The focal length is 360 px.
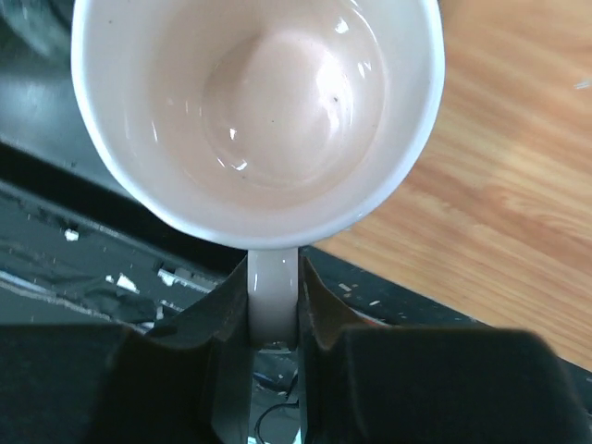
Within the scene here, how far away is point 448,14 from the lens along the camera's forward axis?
0.590ft

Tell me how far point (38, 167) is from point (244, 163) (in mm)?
143

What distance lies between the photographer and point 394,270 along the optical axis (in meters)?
0.223

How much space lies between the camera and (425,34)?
88mm

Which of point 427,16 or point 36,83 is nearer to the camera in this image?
point 427,16

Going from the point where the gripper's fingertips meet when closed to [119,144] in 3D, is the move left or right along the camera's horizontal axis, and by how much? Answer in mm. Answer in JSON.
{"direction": "left", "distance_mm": 38}

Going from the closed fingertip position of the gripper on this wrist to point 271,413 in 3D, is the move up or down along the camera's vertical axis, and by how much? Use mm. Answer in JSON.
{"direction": "down", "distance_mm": 119}

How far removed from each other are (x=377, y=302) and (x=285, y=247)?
17.7 centimetres

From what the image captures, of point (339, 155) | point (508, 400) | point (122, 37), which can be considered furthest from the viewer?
point (339, 155)

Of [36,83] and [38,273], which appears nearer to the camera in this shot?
[36,83]

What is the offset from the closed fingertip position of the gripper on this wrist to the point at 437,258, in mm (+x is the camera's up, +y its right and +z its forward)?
(-4, 95, 71)

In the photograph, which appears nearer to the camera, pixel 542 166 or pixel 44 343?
pixel 44 343

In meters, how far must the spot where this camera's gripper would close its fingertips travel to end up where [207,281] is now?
0.090

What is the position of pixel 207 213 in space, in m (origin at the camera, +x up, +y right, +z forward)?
(0.002, -0.023, 0.095)

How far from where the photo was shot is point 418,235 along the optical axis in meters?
0.216

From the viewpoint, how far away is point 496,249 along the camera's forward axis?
21.8 centimetres

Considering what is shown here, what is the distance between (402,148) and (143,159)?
0.069 meters

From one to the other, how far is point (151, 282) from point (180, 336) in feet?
0.547

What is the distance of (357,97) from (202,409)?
0.105m

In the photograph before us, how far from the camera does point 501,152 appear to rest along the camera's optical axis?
200mm

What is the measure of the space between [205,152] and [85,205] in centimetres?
12.0

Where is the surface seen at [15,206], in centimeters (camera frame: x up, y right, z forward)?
(0.8, -16.2, 20.8)

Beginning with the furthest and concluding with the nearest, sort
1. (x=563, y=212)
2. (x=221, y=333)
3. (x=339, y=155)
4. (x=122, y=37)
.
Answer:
(x=563, y=212), (x=339, y=155), (x=122, y=37), (x=221, y=333)

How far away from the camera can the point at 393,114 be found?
10.4cm

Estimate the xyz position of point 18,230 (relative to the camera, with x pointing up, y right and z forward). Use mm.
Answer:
(-7, -164, 211)

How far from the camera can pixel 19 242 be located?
0.214 m

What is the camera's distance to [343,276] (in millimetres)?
241
